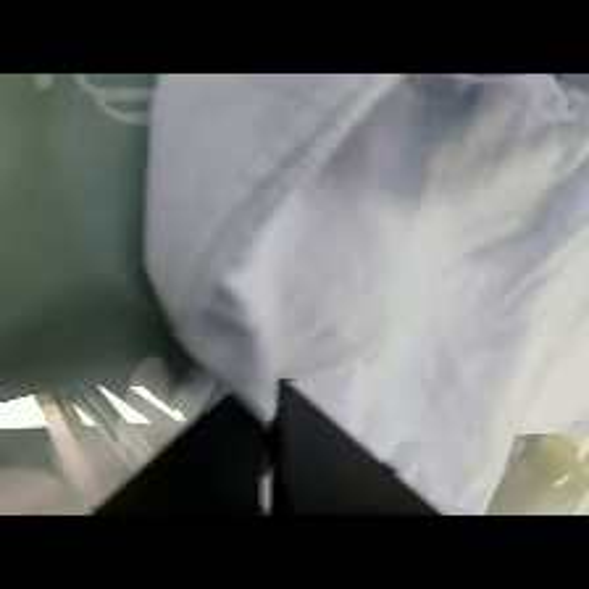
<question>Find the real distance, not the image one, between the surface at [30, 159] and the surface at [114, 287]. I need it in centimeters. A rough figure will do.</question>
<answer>4</answer>
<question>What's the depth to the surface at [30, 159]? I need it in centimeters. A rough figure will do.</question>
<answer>12</answer>
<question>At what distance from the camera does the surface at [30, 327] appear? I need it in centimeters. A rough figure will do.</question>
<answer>14</answer>
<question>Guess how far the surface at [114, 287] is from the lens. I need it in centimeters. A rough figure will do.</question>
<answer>15</answer>
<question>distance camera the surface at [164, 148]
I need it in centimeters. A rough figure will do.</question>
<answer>14</answer>
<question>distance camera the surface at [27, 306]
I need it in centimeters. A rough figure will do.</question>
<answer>13</answer>
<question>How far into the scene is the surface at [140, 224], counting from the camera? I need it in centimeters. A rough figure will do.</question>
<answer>14</answer>
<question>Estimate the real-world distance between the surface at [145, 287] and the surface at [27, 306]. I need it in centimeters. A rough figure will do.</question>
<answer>3</answer>
